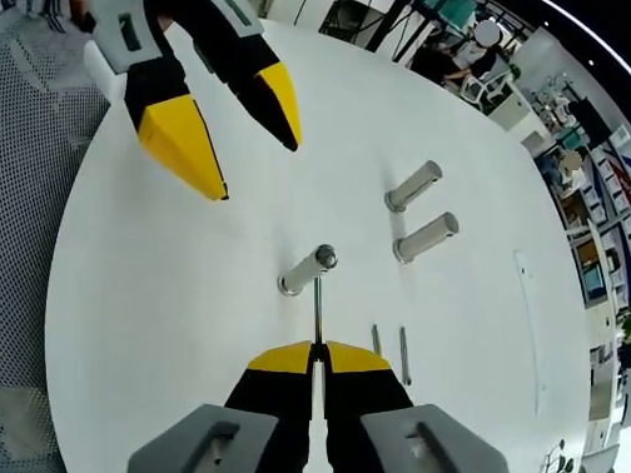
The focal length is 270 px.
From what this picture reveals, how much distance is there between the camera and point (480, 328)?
9.85 inches

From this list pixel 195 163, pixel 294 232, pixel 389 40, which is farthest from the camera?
pixel 389 40

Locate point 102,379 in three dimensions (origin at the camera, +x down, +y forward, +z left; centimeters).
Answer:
(9.3, 10.7, 13.2)

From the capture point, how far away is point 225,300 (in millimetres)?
165

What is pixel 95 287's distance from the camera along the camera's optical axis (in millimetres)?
129

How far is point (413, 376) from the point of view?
7.68 inches

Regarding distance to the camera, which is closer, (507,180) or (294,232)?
(294,232)

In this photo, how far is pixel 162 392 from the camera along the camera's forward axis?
123mm

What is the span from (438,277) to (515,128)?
3351mm

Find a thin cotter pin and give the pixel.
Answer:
(317,308)

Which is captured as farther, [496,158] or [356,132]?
[496,158]

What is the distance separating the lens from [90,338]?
0.115 m

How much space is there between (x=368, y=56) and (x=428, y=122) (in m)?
0.185

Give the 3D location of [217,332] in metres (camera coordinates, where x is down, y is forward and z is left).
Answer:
(0.062, 0.154, 0.062)

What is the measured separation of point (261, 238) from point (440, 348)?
7.56 inches

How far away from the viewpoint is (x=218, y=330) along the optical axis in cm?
15.5

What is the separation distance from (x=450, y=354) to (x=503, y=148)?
2.068 feet

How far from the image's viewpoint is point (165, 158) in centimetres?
8.8
